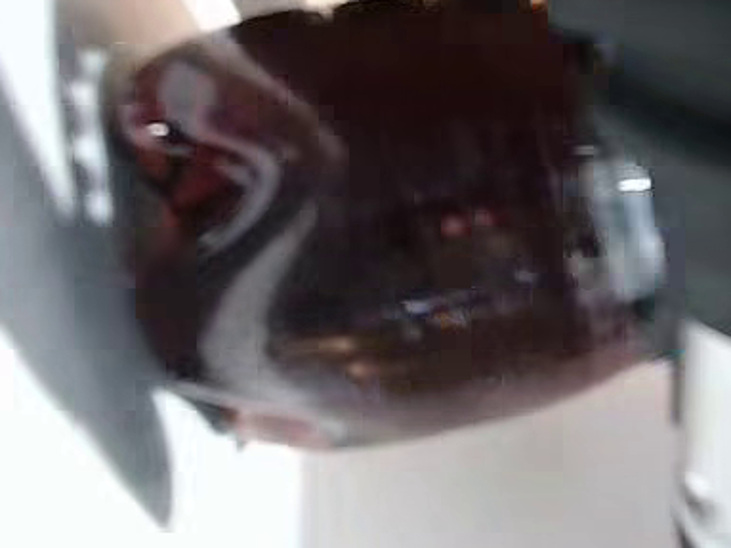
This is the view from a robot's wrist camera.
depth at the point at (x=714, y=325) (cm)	6.8
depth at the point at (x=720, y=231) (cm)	6.0
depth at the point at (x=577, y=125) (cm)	10.6
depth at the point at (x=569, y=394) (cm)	12.1
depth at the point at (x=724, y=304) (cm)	6.5
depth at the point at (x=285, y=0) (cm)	12.3
